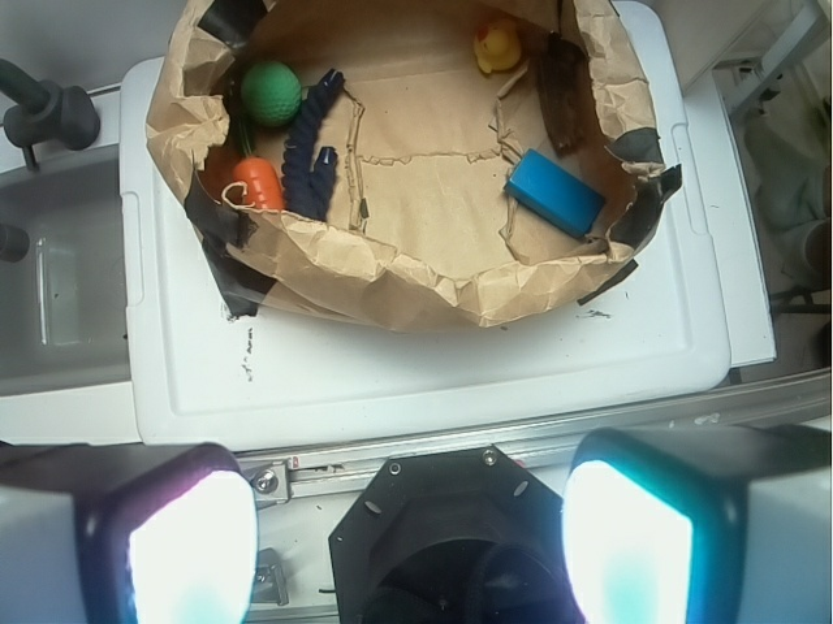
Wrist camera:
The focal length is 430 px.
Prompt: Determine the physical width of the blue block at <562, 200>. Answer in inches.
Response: 1.3

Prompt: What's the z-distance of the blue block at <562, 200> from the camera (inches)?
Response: 10.9

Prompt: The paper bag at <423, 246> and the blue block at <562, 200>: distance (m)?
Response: 0.096

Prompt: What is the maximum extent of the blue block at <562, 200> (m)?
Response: 0.061

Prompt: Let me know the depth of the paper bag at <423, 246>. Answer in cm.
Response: 30.0

